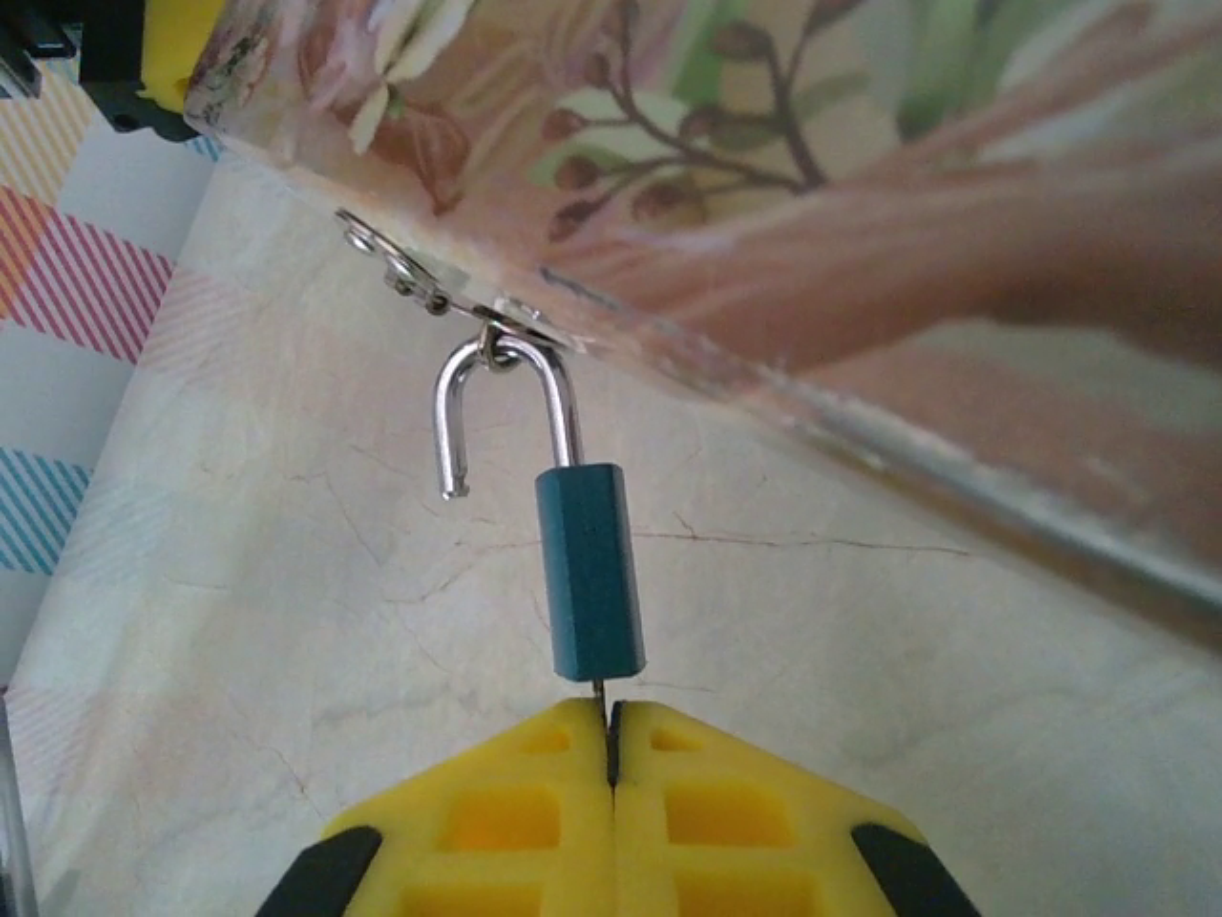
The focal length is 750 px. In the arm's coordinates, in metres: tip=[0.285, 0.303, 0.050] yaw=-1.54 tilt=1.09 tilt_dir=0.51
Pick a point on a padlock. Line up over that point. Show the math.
Padlock: pixel (583, 507)
Going straight down, the gripper lands at: (779, 760)
Gap right in the picture ≈ 0.008 m, ignoring height (the point only appears left of the landing spot because of the viewpoint)
Gap up in the picture ≈ 0.025 m
Picture right, in the arm's axes = (cos(yaw), sin(yaw)) = (cos(-1.54), sin(-1.54)) = (0.031, -1.000)
Picture up, in the arm's axes = (-sin(yaw), cos(yaw)) = (1.000, 0.031)
Move = gap right × picture right + gap up × picture up = 0.008 × (0.031, -1.000) + 0.025 × (1.000, 0.031) = (0.025, -0.007) m
Target = tip + move = (0.285, 0.303) + (0.025, -0.007) = (0.310, 0.296) m
Length of the move = √(0.025² + (-0.007)²) = 0.026 m
Lined up before the move (within 0.02 m)? 0.026 ≥ 0.02, so no
